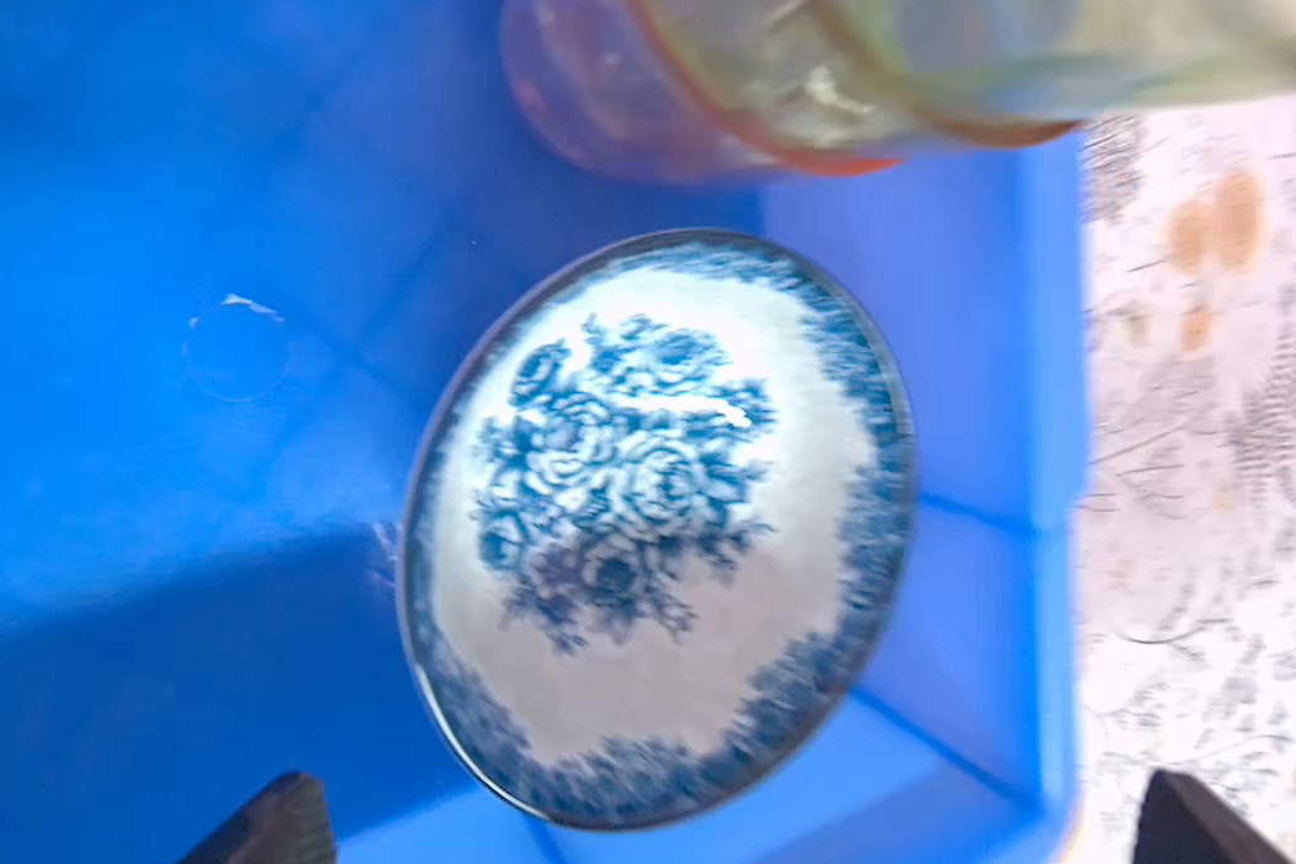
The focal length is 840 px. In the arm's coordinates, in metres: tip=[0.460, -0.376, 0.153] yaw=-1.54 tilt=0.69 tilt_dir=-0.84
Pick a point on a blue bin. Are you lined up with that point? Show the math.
Blue bin: pixel (70, 200)
Where the gripper would land if lowered vertically: (474, 574)
Gap right in the picture ~ -0.069 m
Gap up in the picture ~ 0.073 m
Picture right, in the arm's axes = (cos(yaw), sin(yaw)) = (cos(-1.54), sin(-1.54)) = (0.031, -1.000)
Picture up, in the arm's axes = (-sin(yaw), cos(yaw)) = (1.000, 0.031)
Move = gap right * picture right + gap up * picture up = -0.069 * (0.031, -1.000) + 0.073 * (1.000, 0.031) = (0.071, 0.071) m
Goal = tip + move = (0.460, -0.376) + (0.071, 0.071) = (0.531, -0.305) m
Length of the move = sqrt(0.071**2 + 0.071**2) = 0.100 m
Lined up (within 0.02 m)? 0.100 >= 0.02, so no
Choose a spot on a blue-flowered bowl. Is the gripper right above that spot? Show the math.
Blue-flowered bowl: pixel (662, 492)
Where the gripper would land if lowered vertically: (474, 574)
Gap right in the picture ~ 0.052 m
Gap up in the picture ~ 0.008 m
Picture right, in the arm's axes = (cos(yaw), sin(yaw)) = (cos(-1.54), sin(-1.54)) = (0.031, -1.000)
Picture up, in the arm's axes = (-sin(yaw), cos(yaw)) = (1.000, 0.031)
Move = gap right * picture right + gap up * picture up = 0.052 * (0.031, -1.000) + 0.008 * (1.000, 0.031) = (0.010, -0.052) m
Goal = tip + move = (0.460, -0.376) + (0.010, -0.052) = (0.470, -0.428) m
Length of the move = sqrt(0.010**2 + (-0.052)**2) = 0.053 m
Lined up (within 0.02 m)? 0.053 >= 0.02, so no
